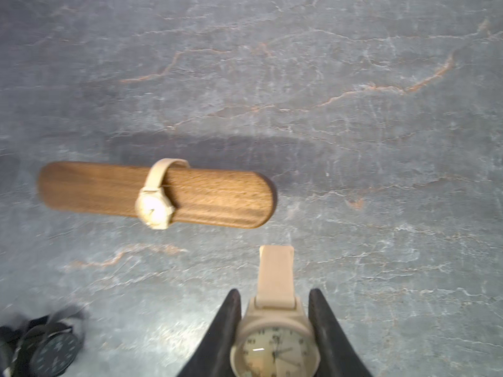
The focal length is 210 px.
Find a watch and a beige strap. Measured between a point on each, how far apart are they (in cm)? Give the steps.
Watch: pixel (275, 350), depth ≈ 6.6 cm
Beige strap: pixel (271, 292), depth ≈ 7.8 cm
Offset in the image plane ≈ 1.1 cm
Depth offset = 7.8 - 6.6 = 1.2 cm
Distance = √(offset in the image plane² + depth offset²) = √(1.1² + 1.2²) = 1.6 cm
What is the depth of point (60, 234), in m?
0.303
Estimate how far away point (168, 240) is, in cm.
27.7
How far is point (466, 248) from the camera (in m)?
0.228
